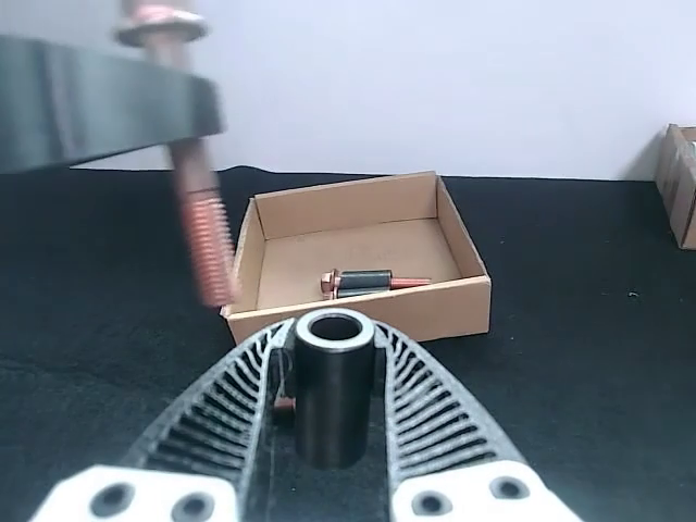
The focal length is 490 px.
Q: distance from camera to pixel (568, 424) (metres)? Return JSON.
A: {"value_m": 0.245}
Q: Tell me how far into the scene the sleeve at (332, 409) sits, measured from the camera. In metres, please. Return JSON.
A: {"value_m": 0.121}
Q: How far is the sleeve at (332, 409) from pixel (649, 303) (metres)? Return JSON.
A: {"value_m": 0.266}
